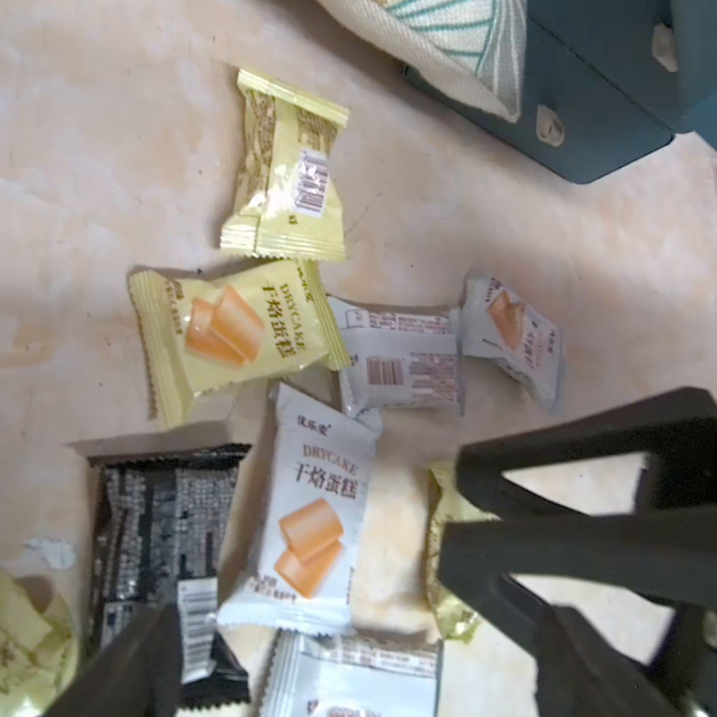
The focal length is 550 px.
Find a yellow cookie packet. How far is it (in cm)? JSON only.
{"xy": [251, 324], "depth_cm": 21.8}
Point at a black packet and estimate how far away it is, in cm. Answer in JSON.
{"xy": [163, 496], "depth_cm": 18.3}
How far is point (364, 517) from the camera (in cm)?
24.8
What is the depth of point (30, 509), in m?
0.17
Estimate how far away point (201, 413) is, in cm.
21.5
